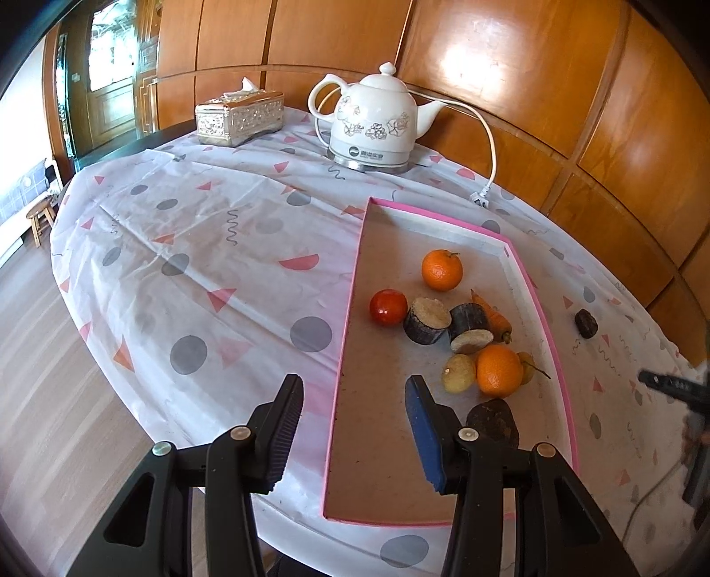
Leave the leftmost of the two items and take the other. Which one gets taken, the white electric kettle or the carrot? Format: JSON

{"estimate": "the carrot"}

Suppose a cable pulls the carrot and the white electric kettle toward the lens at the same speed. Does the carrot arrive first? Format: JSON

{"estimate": "yes"}

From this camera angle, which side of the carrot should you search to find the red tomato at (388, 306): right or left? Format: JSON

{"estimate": "left"}

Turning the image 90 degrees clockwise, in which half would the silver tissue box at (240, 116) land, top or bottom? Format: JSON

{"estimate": "top"}

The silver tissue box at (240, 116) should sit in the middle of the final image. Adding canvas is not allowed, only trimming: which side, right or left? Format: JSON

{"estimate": "right"}

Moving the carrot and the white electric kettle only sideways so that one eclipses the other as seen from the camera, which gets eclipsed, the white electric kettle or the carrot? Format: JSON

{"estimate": "the white electric kettle"}

